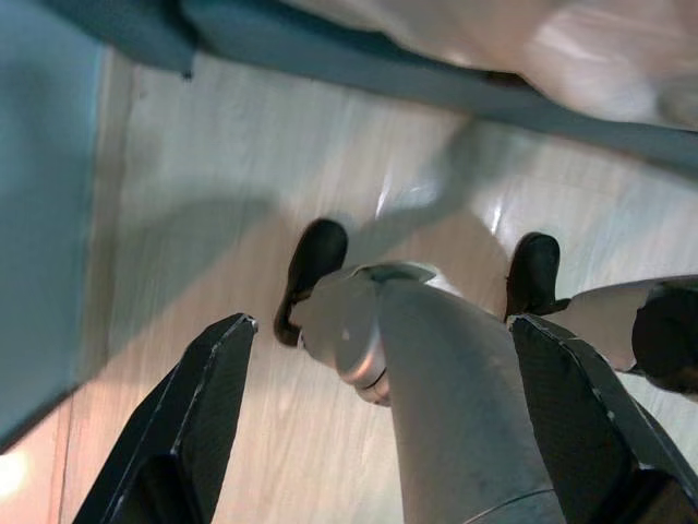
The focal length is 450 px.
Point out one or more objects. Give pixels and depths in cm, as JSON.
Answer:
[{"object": "pale wooden floor", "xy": [164, 219], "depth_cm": 60.8}]

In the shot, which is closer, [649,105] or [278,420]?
[649,105]

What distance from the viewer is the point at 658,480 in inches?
2.58

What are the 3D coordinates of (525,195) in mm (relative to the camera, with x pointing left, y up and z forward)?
(-255, 93, 651)

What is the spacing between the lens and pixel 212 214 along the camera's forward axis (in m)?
0.616

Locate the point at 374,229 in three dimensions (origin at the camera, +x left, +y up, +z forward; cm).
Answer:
(-3.3, 4.2, 64.2)

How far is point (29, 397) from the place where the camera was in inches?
21.23

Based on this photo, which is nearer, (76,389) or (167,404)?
(167,404)

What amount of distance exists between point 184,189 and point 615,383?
606mm

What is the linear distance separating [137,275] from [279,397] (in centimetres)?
27.0

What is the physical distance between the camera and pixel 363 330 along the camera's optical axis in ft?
0.966

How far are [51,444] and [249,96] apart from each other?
0.575m

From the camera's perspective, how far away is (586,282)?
67.5 cm

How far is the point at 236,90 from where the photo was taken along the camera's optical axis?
59.6 centimetres

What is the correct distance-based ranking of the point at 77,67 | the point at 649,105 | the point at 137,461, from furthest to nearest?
the point at 77,67 → the point at 649,105 → the point at 137,461

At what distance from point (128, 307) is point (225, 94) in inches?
12.77

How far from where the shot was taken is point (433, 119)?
625mm

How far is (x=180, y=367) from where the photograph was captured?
0.278 feet
